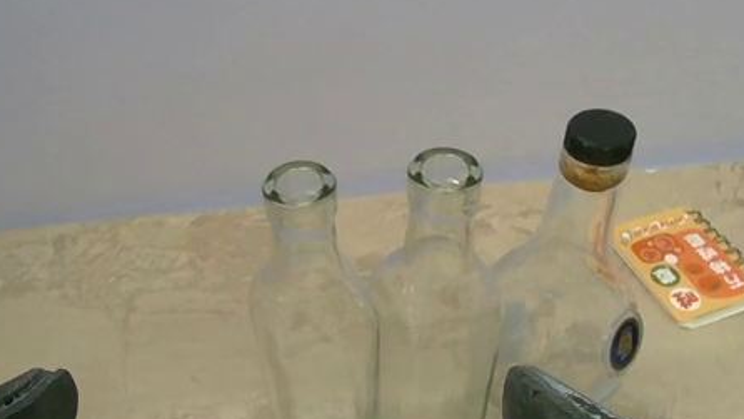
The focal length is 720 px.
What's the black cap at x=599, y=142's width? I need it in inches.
Looks like 1.1 in.

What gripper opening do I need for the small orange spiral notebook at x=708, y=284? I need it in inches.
Something like 4.1 in.

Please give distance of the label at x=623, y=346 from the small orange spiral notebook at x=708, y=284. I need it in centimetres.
Straight line: 24.1 cm.

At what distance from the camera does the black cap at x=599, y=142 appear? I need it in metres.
Its depth is about 0.298 m.

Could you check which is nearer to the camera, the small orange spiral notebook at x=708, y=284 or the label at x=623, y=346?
Looks like the label.

